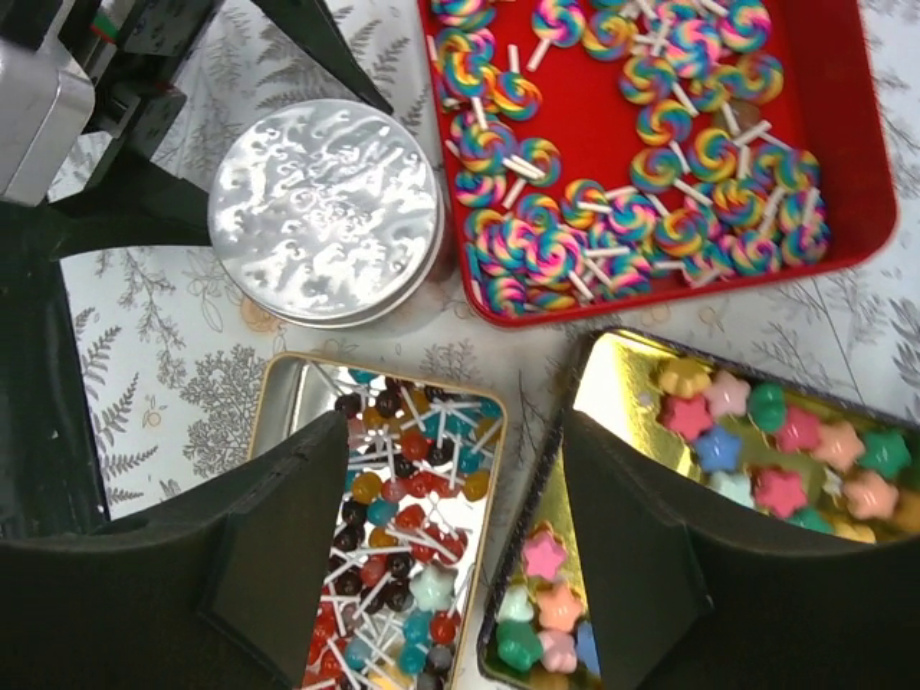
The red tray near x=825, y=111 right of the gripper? yes
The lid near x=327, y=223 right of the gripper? no
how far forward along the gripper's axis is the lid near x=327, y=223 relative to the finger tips Around 84 millimeters forward.
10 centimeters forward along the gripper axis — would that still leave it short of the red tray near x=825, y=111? yes
